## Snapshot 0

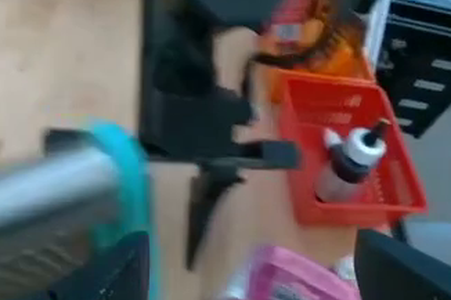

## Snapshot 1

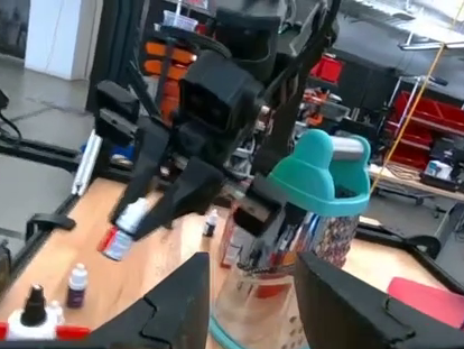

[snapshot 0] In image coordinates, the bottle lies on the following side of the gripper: right.
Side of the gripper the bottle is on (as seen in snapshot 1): left
